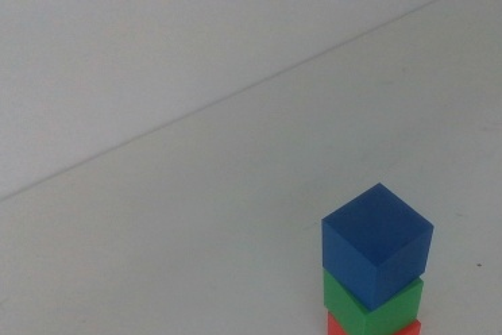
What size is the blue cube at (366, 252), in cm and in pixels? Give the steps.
Real size: about 6.7 cm
Edges: (339, 282), (409, 207)
Apparent size = sqrt((409 - 339)^2 + (282 - 207)^2) = 103 px
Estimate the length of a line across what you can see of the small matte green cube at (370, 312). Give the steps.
Real size: about 6.3 cm
Edges: (327, 309), (415, 317)
Apparent size = sqrt((415 - 327)^2 + (317 - 309)^2) = 88 px
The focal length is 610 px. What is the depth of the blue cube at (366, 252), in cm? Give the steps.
Distance = focal length * real size / apparent size = 610 * 6.7 / 103 = 39.7 cm
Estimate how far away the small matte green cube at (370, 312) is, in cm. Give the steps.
Distance = focal length * real size / apparent size = 610 * 6.3 / 88 = 43.7 cm
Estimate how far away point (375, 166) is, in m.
0.633
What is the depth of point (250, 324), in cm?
52.0
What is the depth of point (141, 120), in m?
0.636
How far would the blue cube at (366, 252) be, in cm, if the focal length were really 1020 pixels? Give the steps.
Distance = focal length * real size / apparent size = 1020 * 6.7 / 103 = 66.3 cm
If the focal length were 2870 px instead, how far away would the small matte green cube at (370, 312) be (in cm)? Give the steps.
Distance = focal length * real size / apparent size = 2870 * 6.3 / 88 = 205.5 cm
